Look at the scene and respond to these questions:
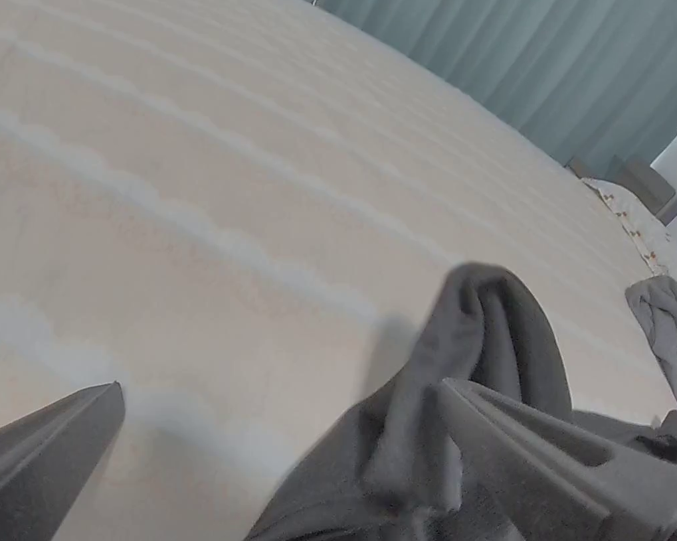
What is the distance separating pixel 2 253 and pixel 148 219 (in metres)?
0.060

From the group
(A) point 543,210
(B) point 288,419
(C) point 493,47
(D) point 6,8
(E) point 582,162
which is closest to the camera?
(B) point 288,419

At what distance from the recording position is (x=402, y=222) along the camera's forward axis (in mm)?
235

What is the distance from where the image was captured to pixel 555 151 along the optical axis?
1385mm

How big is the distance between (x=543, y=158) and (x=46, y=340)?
1174mm

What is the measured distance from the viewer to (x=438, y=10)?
1.059m

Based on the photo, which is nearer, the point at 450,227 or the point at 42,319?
the point at 42,319

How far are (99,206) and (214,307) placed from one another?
65mm

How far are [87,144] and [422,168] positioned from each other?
28.1 cm

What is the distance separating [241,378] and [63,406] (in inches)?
2.31

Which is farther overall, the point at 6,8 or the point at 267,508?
the point at 6,8

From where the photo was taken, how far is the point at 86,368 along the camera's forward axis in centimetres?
8.7

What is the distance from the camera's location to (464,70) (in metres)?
1.203

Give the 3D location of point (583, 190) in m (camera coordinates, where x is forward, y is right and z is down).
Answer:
(1.016, 0.821, -0.237)

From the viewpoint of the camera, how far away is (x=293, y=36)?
1.458 ft

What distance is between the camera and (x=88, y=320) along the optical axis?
3.71 inches

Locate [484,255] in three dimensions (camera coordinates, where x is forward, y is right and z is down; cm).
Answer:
(27.1, 11.7, -1.0)

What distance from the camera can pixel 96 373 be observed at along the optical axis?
88 mm

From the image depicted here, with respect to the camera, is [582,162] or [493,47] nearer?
[493,47]

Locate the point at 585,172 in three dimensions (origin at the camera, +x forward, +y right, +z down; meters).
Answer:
(1.428, 1.182, -0.415)

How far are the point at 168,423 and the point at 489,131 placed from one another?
0.813 metres

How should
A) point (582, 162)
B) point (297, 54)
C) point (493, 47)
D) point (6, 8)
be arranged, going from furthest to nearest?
point (582, 162) > point (493, 47) > point (297, 54) > point (6, 8)

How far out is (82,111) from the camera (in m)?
0.142
